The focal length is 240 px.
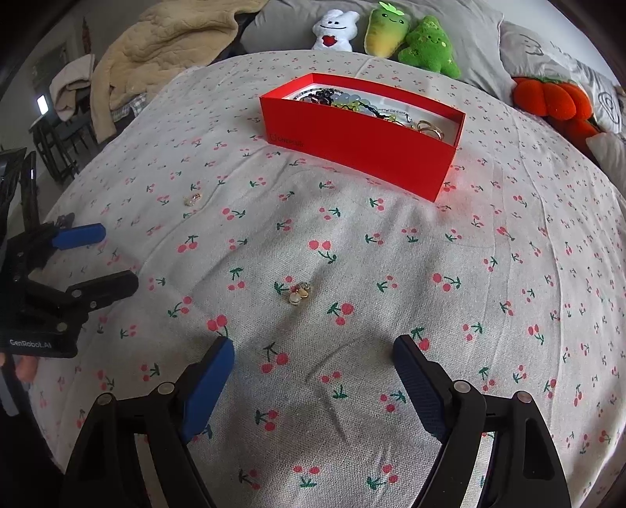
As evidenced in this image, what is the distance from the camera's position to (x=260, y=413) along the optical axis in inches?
3.51

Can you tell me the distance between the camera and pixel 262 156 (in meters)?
0.198

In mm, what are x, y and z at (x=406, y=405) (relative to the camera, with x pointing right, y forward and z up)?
(41, 91, -58)

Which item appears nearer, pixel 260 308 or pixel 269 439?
pixel 269 439

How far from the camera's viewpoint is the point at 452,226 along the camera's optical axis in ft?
0.492

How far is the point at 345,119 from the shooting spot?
156mm

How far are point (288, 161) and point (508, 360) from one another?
8.75 inches

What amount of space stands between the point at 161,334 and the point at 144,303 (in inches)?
1.10

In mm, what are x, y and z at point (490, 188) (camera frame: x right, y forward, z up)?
(175, 181, 86)

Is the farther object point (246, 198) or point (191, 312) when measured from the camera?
point (246, 198)

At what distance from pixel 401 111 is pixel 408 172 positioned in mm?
79

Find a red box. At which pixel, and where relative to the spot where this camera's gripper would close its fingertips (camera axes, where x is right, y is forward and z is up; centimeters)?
[360,144], offset (3.5, 4.0, 14.0)

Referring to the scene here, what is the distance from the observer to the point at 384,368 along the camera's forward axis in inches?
4.08

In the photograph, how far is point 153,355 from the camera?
0.104 meters

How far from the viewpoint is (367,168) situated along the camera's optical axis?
0.605ft

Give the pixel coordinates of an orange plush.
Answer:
(552, 102)

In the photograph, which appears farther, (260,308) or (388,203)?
(388,203)

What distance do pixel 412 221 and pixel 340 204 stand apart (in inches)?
2.01

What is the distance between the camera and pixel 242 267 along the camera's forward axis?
0.455 ft
